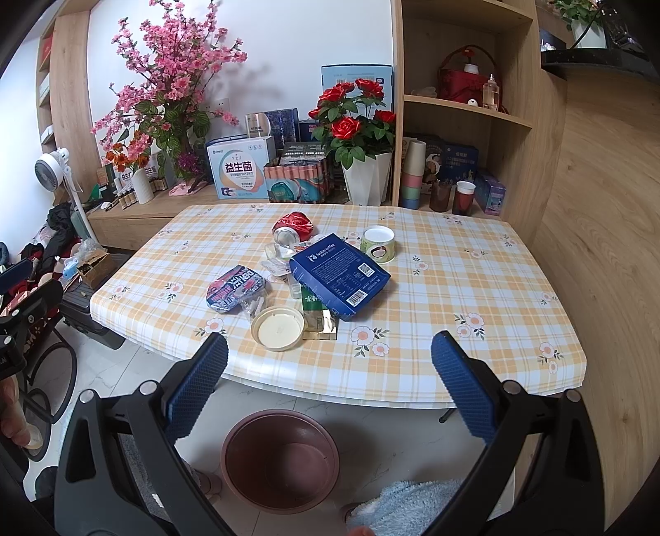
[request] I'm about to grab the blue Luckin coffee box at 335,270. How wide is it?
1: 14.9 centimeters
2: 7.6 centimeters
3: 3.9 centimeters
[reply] 1
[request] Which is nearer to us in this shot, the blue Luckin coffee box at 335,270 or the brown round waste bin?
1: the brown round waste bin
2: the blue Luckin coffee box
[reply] 2
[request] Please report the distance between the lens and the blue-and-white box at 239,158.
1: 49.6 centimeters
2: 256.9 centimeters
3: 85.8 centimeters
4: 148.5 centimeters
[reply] 3
